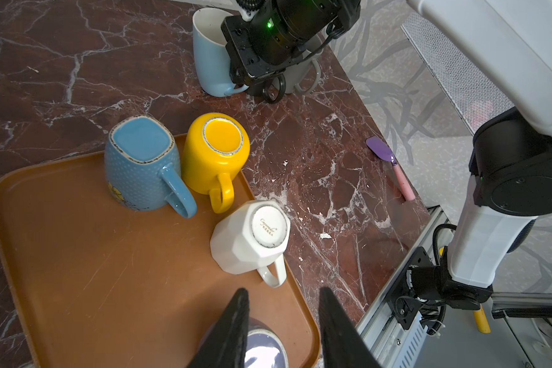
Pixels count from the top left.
If the image were rotated a full 360 degrees, which side would the brown tray at <121, 287> be on, right or left? Answer in JSON.
=> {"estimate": "left"}
To centre the light blue mug at <144, 181> by trimming the frame, which side should I trim, left or right? Answer in JSON.
=> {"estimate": "right"}
